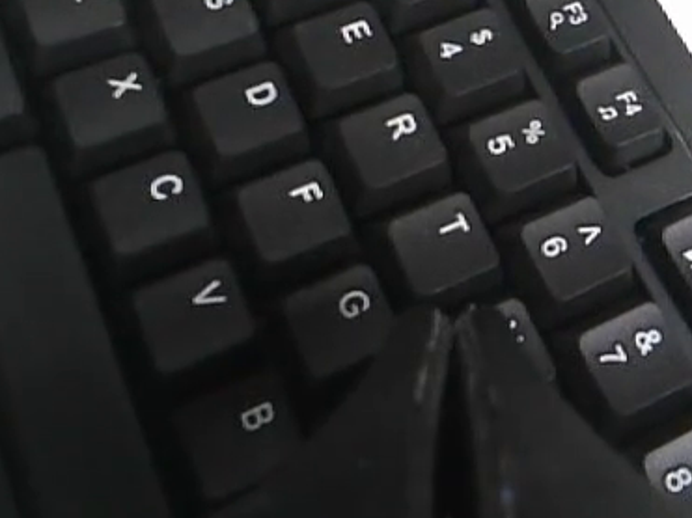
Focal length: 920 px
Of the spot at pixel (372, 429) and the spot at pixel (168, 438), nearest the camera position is the spot at pixel (372, 429).
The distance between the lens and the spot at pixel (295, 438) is 13.2 centimeters.
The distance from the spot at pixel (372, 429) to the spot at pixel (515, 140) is 7.3 centimeters.
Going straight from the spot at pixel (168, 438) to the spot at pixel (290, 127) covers 4.9 centimeters.
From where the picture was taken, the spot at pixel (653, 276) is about 14.2 centimeters away.
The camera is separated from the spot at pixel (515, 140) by 14.5 centimeters.
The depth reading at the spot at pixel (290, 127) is 14.5 centimeters.
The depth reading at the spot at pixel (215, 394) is 13.4 centimeters.
